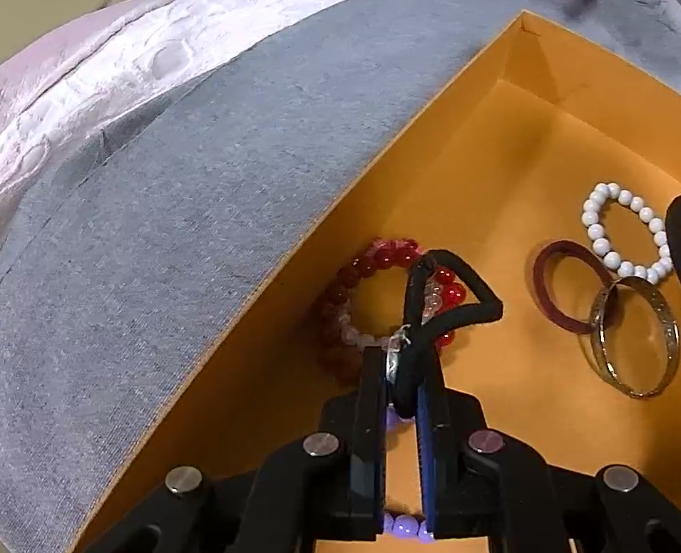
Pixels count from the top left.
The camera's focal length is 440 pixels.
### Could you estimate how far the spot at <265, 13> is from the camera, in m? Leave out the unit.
0.332

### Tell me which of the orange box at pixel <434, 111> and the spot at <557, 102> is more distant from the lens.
spot at <557, 102>

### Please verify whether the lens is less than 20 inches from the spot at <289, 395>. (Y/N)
Y

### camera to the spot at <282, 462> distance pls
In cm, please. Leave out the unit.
6.7

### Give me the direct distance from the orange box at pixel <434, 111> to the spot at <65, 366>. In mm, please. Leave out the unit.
208

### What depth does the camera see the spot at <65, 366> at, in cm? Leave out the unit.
17.6

